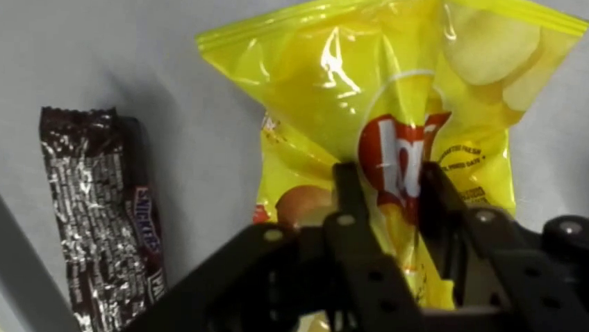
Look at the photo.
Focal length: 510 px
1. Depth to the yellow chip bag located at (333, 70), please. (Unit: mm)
It's roughly 151 mm from the lens.
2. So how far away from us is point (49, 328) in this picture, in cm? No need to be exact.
22 cm from the camera.
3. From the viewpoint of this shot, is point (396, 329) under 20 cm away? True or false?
True.
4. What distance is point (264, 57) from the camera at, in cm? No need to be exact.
About 15 cm from the camera.
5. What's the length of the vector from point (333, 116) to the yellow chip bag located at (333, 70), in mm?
roughly 14 mm
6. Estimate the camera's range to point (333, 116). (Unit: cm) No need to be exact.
Estimated at 16 cm.
